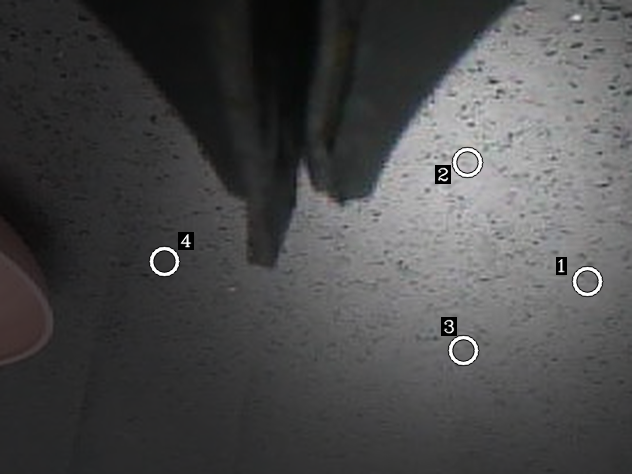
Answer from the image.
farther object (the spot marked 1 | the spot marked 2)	The spot marked 1.
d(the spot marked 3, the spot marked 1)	8 centimeters.
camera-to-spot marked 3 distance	45 centimeters.
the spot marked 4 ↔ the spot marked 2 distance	14 centimeters.
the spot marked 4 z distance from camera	41 centimeters.
